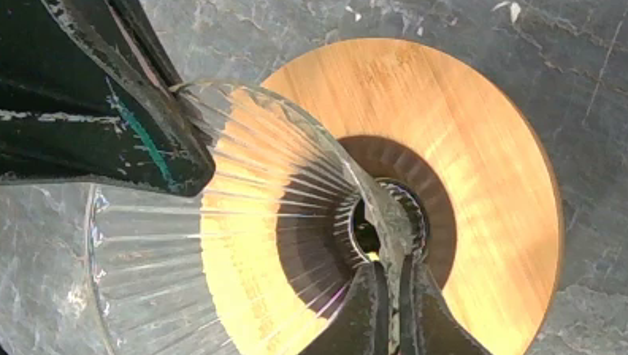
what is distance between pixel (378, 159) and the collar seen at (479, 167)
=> Roughly 3.2 centimeters in a straight line.
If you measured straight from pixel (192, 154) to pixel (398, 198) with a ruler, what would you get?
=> About 6.4 centimeters.
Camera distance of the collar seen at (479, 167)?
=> Roughly 19.2 centimeters from the viewpoint.
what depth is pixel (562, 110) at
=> It's about 27.1 centimeters away.
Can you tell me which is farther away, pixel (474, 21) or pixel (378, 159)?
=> I'd go with pixel (474, 21).
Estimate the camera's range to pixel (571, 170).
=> Roughly 26.9 centimeters.
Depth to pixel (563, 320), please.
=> Maybe 27.1 centimeters.
